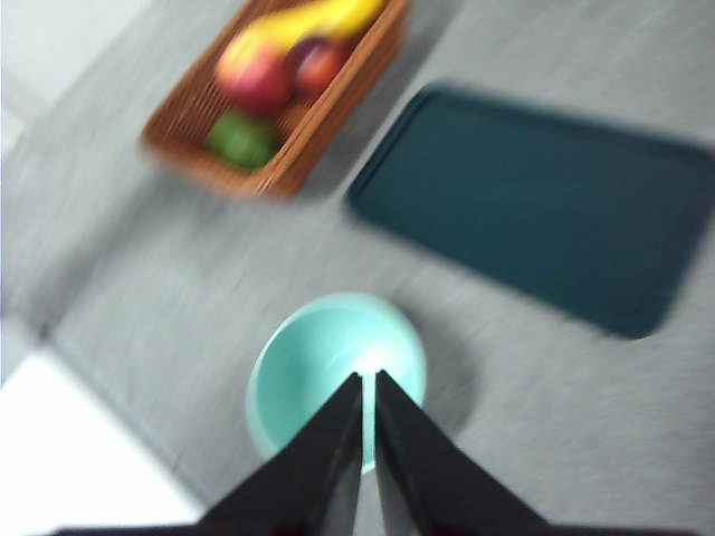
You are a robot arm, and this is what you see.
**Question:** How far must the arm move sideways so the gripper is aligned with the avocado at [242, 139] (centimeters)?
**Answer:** 11.6 cm left

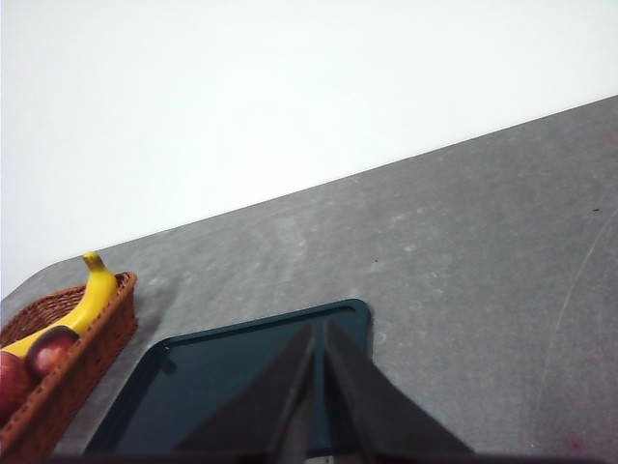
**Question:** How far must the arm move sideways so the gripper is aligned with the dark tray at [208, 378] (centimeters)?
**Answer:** 10.8 cm left

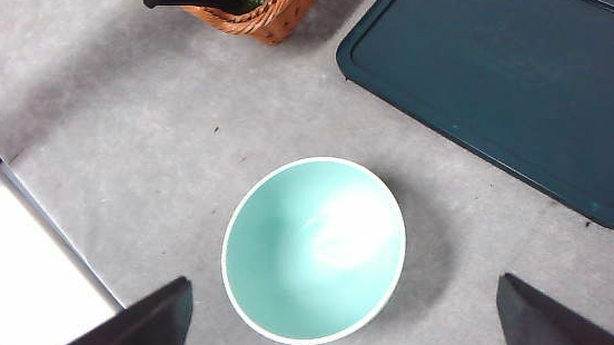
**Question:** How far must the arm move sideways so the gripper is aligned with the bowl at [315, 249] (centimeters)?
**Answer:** 2.2 cm left

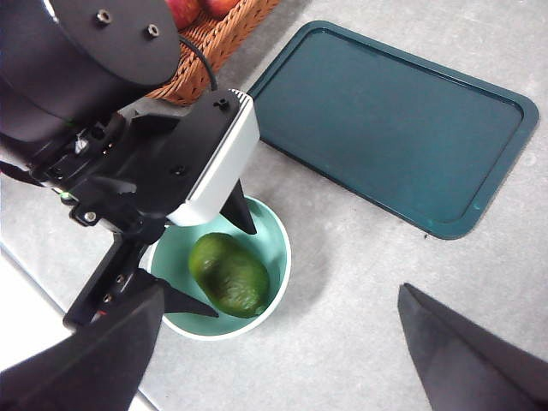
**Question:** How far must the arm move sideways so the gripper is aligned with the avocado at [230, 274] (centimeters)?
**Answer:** 4.1 cm left

